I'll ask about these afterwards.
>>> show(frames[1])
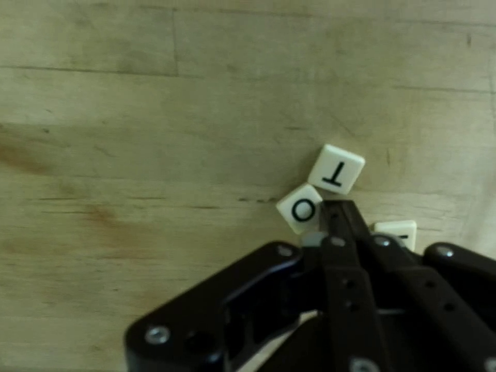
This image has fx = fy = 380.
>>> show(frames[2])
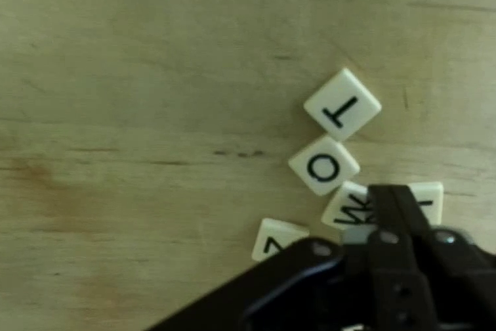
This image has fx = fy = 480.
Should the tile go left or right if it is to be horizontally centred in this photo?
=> Left
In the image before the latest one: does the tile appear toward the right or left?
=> Right
